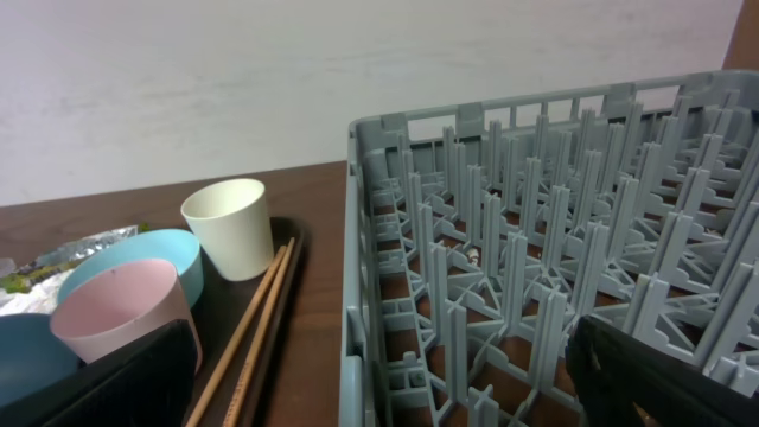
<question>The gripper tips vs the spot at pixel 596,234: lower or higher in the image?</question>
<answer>Lower</answer>
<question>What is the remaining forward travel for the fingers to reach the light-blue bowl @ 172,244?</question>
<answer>26.5 cm</answer>
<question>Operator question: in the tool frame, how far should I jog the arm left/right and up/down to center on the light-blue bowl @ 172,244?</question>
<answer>Left by 20.7 cm, down by 12.0 cm</answer>
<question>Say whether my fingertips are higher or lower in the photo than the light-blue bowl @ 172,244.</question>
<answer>Lower</answer>
